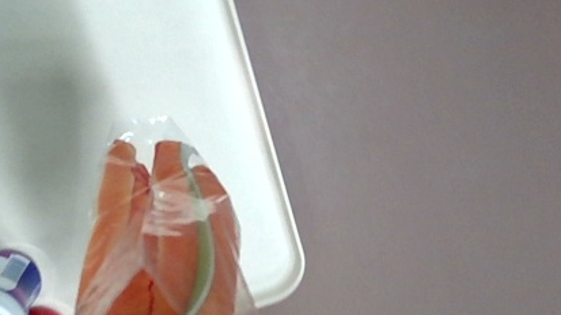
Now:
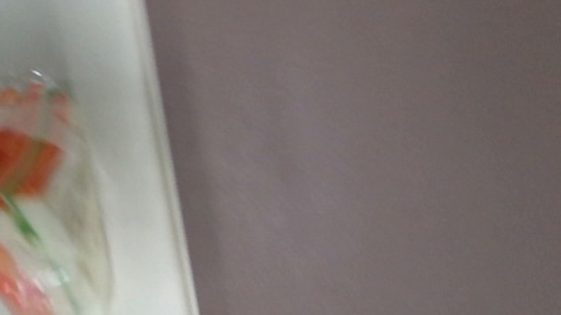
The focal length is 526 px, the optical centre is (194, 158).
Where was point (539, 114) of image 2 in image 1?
out of view
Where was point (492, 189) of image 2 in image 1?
[493, 44]
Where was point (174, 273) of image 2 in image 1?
[257, 139]
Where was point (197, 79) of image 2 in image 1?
out of view
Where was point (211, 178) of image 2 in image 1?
[277, 63]
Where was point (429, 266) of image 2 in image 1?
[448, 111]
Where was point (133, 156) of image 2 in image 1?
[217, 54]
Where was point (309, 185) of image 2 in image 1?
[351, 59]
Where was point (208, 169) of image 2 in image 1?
[274, 56]
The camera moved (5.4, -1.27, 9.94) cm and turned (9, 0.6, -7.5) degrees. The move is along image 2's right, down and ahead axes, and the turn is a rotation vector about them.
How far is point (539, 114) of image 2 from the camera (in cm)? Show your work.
In image 1: out of view, so can't triangulate
Depth ≈ 31.8 cm
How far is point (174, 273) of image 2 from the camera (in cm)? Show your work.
In image 1: (257, 139)
Lens distortion: small
With the camera's turn undone = (257, 139) rotated by (-9, -0.6, 7.5) degrees = (248, 230)
Shift in x = 248 − 174 = 74 px
Pixels from centre = 248 − 194 = 54 px
Depth = (focal length × move right − pixels from centre × move ahead) ÷ shift = (526 × 5.4 − 54 × 9.94) ÷ 74 = (2840.4 − 536.76) ÷ 74 = 2303.64 ÷ 74 = 31.1 cm
